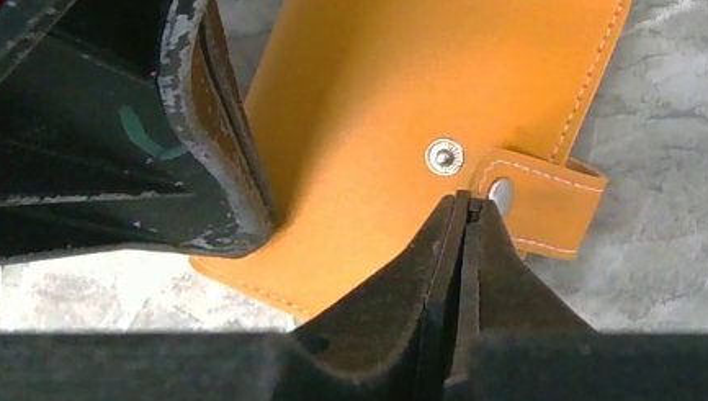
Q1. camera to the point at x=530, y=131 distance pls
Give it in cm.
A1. Estimated at 15.6 centimetres.

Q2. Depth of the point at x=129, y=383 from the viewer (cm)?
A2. It's roughly 3.6 centimetres from the lens.

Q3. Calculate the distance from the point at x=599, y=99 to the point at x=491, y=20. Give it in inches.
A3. Roughly 1.5 inches.

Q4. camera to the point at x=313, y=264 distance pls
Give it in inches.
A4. Maybe 7.0 inches.

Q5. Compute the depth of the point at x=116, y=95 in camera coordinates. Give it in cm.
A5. That's 11.5 centimetres.

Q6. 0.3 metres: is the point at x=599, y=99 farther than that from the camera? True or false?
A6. false

